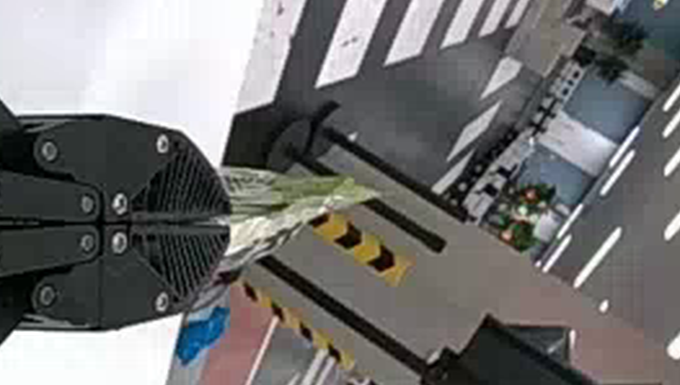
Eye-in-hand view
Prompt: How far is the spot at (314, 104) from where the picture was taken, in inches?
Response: about 107.7 in

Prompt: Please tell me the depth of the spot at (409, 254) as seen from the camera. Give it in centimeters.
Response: about 265.3 cm

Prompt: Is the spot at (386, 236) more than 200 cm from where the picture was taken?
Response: yes

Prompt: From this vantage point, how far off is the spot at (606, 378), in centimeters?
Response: about 240.9 cm

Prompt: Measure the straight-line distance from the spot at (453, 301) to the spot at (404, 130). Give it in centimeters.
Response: about 222.8 cm

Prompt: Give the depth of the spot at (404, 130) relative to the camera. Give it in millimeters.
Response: about 4477 mm

